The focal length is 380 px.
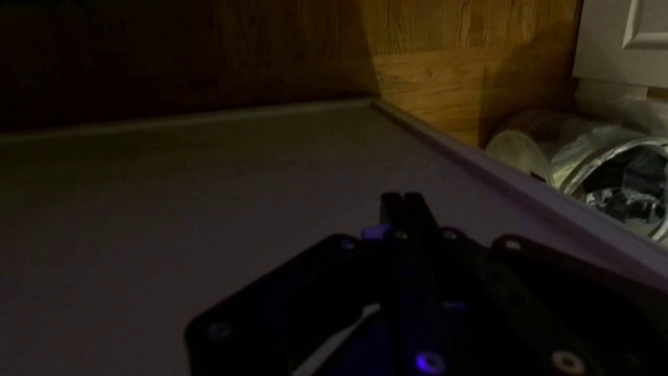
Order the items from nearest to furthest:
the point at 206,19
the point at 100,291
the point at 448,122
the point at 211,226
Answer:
the point at 100,291 < the point at 211,226 < the point at 206,19 < the point at 448,122

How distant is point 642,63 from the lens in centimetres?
124.7

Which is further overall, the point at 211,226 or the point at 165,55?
the point at 165,55

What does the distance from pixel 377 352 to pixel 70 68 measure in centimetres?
144.7

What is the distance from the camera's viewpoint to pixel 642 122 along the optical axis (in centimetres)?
128.5

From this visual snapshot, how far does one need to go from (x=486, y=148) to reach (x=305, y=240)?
1221mm

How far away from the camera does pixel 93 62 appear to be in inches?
47.06

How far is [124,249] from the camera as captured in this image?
468 mm

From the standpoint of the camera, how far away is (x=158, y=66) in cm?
122.4

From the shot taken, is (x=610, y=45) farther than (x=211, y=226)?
Yes

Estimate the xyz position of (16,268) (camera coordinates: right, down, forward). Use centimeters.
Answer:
(-37.1, 9.2, 44.7)

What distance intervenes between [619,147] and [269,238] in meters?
1.08

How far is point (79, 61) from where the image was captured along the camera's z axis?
3.901 ft

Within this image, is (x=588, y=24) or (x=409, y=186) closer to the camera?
(x=409, y=186)

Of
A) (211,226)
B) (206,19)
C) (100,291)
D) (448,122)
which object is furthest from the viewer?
(448,122)

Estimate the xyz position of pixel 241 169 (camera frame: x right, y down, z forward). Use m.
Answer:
(-0.176, -0.037, 0.719)

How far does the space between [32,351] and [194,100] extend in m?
1.06

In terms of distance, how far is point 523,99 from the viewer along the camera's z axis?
144.7 centimetres

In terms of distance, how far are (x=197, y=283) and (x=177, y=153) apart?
54.0 cm

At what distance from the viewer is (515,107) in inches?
57.22

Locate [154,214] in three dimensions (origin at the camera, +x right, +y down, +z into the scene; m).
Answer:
(-0.265, 0.036, 0.560)

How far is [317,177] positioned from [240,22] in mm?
805

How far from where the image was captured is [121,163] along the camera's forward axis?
0.82 meters
